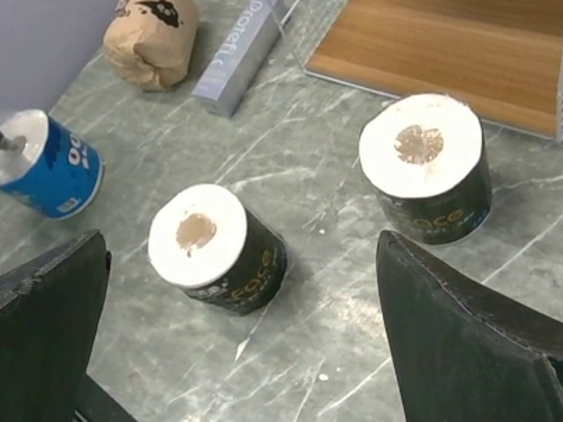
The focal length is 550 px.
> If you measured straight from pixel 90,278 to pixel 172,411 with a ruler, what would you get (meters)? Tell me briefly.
~0.449 metres
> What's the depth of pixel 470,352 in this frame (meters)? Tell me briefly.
Approximately 0.083 metres.
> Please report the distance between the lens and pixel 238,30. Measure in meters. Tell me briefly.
About 0.691 metres.
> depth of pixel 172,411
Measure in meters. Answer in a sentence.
I'd say 0.541 metres.
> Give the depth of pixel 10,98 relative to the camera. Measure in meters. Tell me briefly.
Approximately 0.807 metres.
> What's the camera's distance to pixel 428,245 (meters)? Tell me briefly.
0.517 metres.
